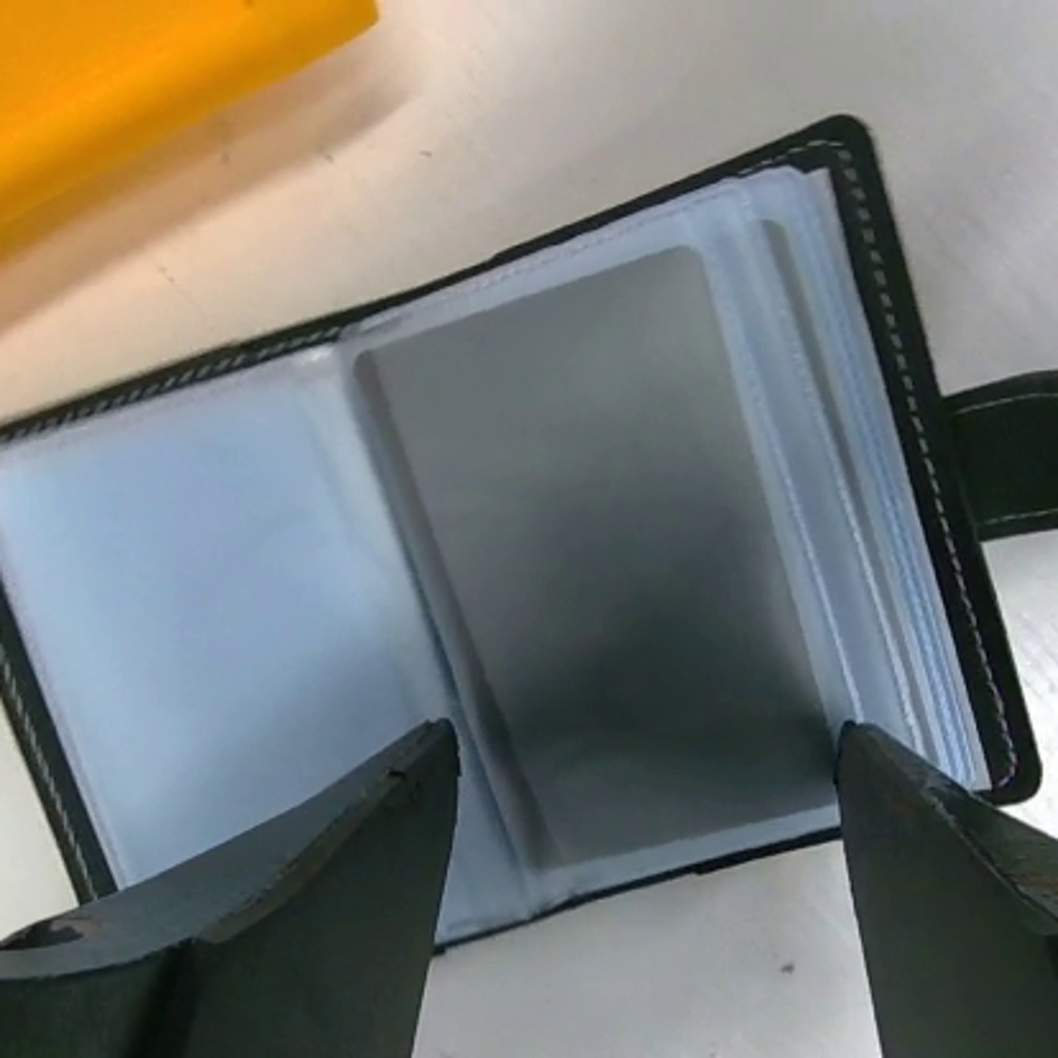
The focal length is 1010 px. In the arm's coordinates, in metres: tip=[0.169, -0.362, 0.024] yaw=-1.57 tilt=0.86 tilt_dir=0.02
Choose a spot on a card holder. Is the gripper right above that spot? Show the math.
Card holder: at (606, 497)
Where the gripper would land: (644, 742)
Error right in the image: about -0.005 m
Error up in the image: about 0.037 m
Image right, in the arm's axes = (cos(yaw), sin(yaw)) = (cos(-1.57), sin(-1.57)) = (0.001, -1.000)
Image up, in the arm's axes = (-sin(yaw), cos(yaw)) = (1.000, 0.001)
Move = error right * image right + error up * image up = -0.005 * (0.001, -1.000) + 0.037 * (1.000, 0.001) = (0.037, 0.005) m
New position = tip + move = (0.169, -0.362) + (0.037, 0.005) = (0.206, -0.357) m
Length of the move = sqrt(0.037^2 + 0.005^2) = 0.037 m
Lined up (within 0.02 m)? 0.037 >= 0.02, so no
